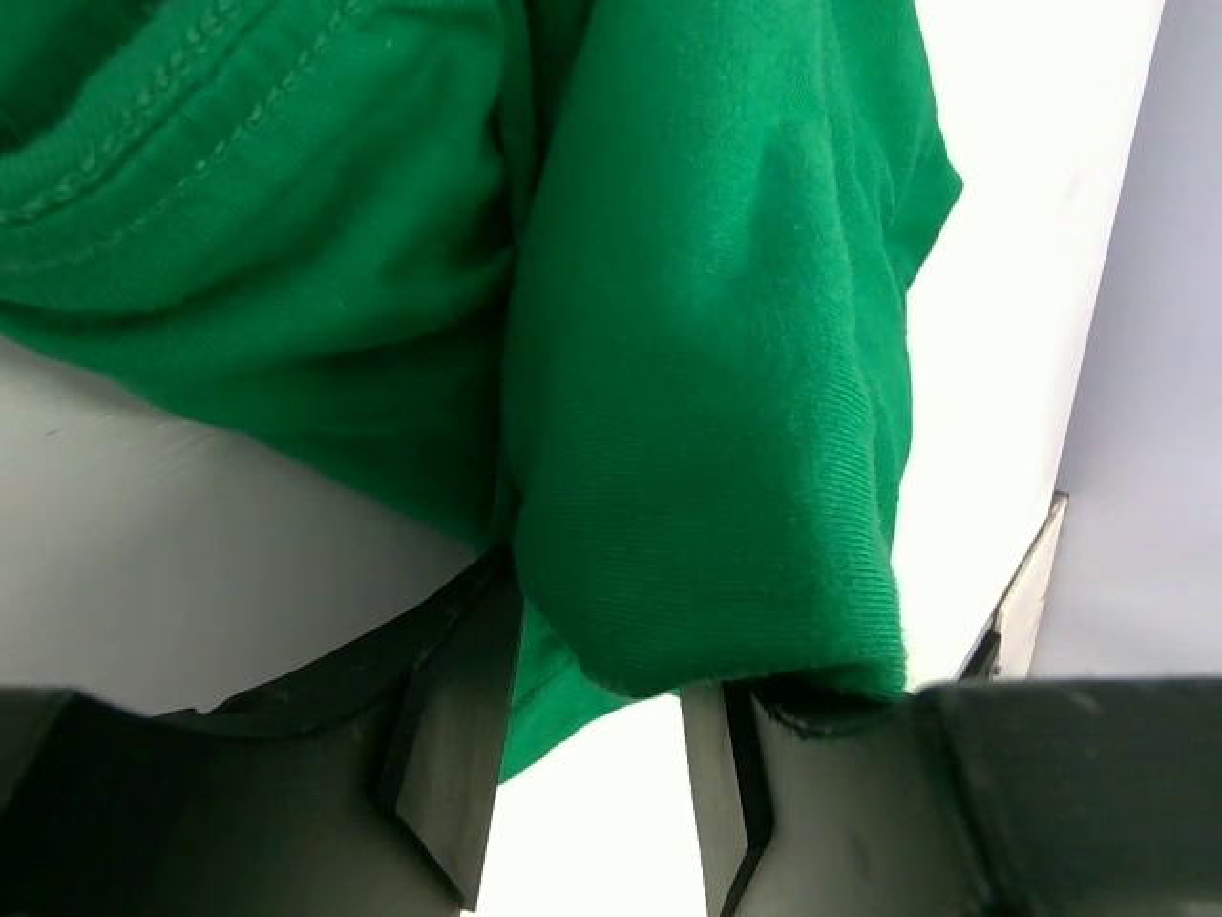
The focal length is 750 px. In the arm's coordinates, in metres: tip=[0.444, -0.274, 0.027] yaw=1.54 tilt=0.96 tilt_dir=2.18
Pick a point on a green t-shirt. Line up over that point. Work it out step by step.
Green t-shirt: pixel (554, 272)
Where the gripper would land: (543, 532)
Error right in the image ≈ -0.022 m
Error up in the image ≈ 0.057 m
Image right, in the arm's axes = (cos(yaw), sin(yaw)) = (cos(1.54), sin(1.54)) = (0.031, 1.000)
Image up, in the arm's axes = (-sin(yaw), cos(yaw)) = (-1.000, 0.031)
Move = error right × image right + error up × image up = -0.022 × (0.031, 1.000) + 0.057 × (-1.000, 0.031) = (-0.058, -0.020) m
Goal = tip + move = (0.444, -0.274) + (-0.058, -0.020) = (0.386, -0.294) m
Length of the move = √((-0.058)² + (-0.020)²) = 0.061 m
Lined up to begin with (within 0.02 m)? 0.061 ≥ 0.02, so no
